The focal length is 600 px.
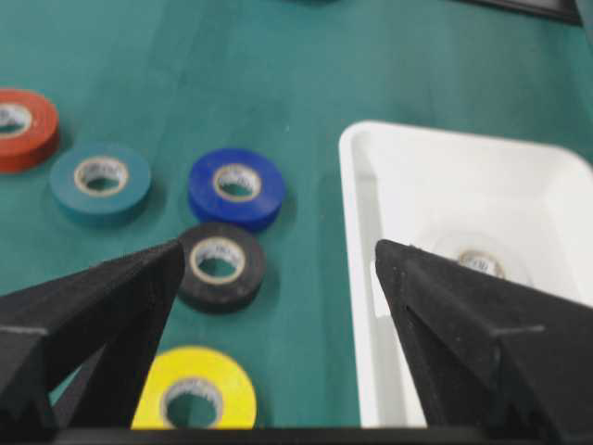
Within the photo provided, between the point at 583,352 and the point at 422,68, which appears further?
the point at 422,68

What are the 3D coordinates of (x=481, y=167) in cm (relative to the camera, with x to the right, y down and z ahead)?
(15.8, -5.3, 50.5)

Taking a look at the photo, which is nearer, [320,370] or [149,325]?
[149,325]

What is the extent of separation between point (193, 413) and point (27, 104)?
27.2 centimetres

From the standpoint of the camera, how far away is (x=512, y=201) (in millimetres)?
517

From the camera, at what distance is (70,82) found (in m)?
0.50

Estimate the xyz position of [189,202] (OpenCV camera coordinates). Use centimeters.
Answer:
(-7.6, -2.1, 44.3)

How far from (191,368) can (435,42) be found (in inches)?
18.13

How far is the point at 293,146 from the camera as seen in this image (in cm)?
50.7

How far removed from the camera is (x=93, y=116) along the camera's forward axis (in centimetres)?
48.4

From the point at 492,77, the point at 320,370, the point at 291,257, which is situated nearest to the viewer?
the point at 320,370

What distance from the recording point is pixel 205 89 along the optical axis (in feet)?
1.73

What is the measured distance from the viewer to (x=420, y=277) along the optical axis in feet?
0.41

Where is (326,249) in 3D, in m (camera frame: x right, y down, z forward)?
(0.025, 0.014, 0.446)

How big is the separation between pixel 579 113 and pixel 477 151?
0.19m

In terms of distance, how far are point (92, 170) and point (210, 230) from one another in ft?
0.34

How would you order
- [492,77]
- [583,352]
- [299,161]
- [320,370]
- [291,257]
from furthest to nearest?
[492,77]
[299,161]
[291,257]
[320,370]
[583,352]

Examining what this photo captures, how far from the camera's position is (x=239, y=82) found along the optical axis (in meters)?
0.54

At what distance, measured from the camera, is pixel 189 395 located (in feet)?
1.16

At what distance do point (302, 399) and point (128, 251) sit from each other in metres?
0.15

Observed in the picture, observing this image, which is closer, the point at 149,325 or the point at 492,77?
the point at 149,325

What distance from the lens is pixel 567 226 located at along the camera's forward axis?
19.61 inches

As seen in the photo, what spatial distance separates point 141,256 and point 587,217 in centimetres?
44.0
